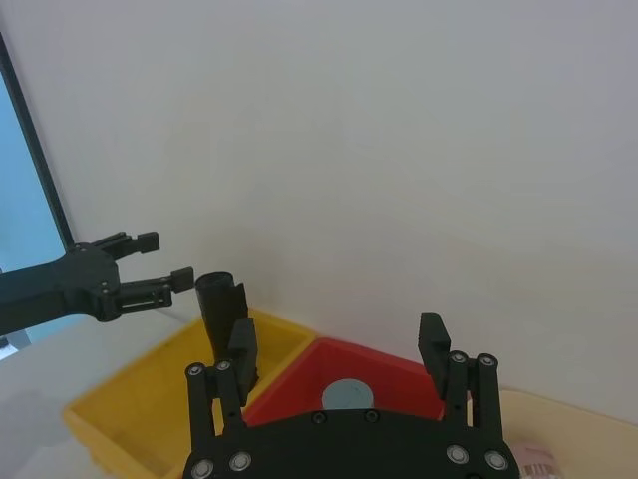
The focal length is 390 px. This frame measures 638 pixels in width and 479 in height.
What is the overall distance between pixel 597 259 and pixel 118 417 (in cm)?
52.5

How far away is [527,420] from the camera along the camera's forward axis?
1.214 feet

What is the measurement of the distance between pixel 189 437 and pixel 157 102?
0.428 meters

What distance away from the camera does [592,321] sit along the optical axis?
0.328m

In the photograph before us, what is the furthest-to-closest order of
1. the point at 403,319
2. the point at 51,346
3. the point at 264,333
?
the point at 51,346
the point at 264,333
the point at 403,319

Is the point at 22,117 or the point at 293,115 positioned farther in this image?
the point at 22,117

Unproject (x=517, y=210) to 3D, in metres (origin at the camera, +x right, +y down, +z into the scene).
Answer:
(0.165, -0.025, 0.327)

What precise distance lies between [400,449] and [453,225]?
28.8 centimetres

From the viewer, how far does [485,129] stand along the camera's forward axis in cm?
31.6

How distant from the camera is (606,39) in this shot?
25.2 centimetres

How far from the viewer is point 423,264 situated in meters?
0.398

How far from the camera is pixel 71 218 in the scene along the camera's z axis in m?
0.812

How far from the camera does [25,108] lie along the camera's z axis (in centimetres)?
71.2

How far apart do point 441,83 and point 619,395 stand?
0.311 m

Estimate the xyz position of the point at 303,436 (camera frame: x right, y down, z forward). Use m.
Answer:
(-0.005, 0.054, 0.107)

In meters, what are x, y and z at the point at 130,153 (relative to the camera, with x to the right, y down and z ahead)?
(-0.295, -0.134, 0.602)

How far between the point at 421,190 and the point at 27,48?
2.338 feet

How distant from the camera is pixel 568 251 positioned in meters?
0.317

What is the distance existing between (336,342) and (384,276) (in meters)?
0.114

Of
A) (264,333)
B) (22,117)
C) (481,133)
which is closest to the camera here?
(481,133)

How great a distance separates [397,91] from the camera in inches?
13.56

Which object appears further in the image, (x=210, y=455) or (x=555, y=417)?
(x=555, y=417)

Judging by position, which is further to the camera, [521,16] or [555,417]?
[555,417]
